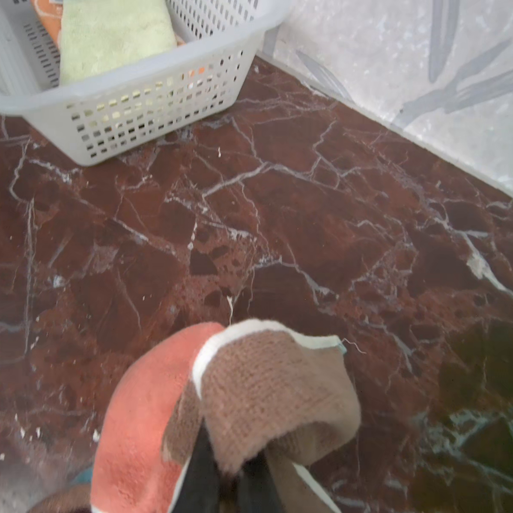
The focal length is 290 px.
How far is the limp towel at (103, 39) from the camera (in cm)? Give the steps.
Real size ≈ 13.0 cm
Opposite edges: (59, 42), (175, 35)
Apparent size = sqrt((175 - 59)^2 + (42 - 35)^2) = 116 px
Distance = focal length * real size / apparent size = 290 * 13.0 / 116 = 32.5 cm
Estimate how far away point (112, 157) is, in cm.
31.4
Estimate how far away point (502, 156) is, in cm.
32.7
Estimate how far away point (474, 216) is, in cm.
30.2
